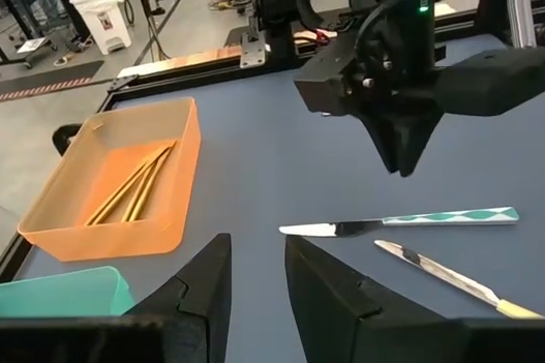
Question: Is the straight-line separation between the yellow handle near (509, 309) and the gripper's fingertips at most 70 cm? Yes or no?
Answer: yes

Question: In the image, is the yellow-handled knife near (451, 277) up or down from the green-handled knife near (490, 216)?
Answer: down

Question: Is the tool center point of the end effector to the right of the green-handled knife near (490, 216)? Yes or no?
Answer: no

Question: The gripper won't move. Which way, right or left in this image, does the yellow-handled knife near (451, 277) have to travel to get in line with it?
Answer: left

